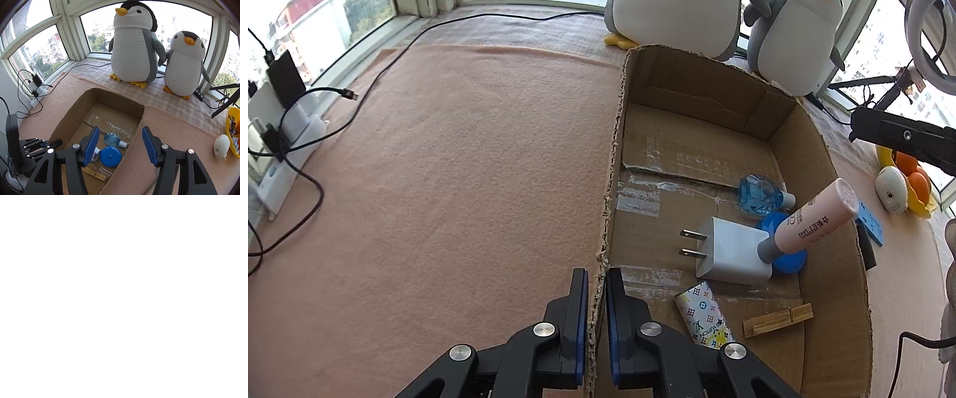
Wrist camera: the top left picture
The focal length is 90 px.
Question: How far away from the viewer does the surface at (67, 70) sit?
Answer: 0.484 m.

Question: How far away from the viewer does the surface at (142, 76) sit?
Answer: 0.292 m.

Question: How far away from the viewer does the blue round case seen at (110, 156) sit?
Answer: 0.182 m.

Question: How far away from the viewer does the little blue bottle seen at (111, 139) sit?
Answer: 0.203 m.

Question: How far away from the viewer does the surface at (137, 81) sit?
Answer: 0.325 m.

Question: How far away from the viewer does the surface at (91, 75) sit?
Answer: 0.407 m.

